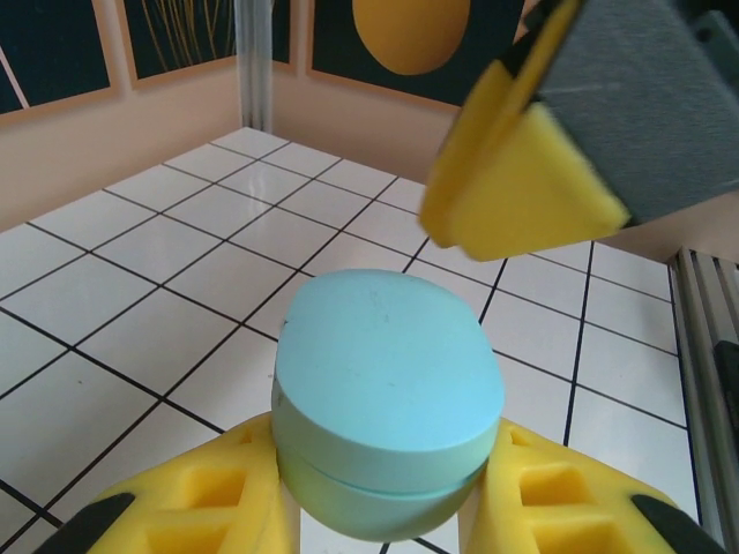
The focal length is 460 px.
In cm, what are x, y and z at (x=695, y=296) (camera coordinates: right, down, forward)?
(40.7, 2.0, 56.0)

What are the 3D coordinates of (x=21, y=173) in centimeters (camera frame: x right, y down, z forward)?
(-38.5, -11.8, 50.3)

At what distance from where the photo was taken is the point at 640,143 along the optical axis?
0.317 feet

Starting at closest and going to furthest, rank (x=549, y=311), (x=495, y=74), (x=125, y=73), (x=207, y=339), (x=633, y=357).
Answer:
(x=495, y=74), (x=207, y=339), (x=633, y=357), (x=549, y=311), (x=125, y=73)

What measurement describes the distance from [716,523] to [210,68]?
81.0cm

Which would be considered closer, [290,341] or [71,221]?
[290,341]

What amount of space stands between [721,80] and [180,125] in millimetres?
724

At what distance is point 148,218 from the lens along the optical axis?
0.546 m

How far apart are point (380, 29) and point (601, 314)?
1.675ft

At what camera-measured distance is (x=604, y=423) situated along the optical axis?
0.393m

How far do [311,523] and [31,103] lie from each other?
516 mm

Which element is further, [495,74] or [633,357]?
[633,357]

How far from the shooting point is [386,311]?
0.272ft

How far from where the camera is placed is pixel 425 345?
0.076 metres

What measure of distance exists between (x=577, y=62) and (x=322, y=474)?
0.093m

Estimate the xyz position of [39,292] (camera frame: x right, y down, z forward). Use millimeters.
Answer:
(-311, 12, 430)

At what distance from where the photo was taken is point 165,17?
0.605 m

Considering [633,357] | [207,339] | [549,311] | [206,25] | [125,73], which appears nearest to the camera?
[207,339]

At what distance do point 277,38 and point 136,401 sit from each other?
2.092 feet

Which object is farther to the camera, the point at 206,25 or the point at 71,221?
the point at 206,25

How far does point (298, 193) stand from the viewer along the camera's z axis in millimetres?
640

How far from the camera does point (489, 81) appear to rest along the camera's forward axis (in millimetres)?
152

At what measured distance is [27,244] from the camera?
0.481m
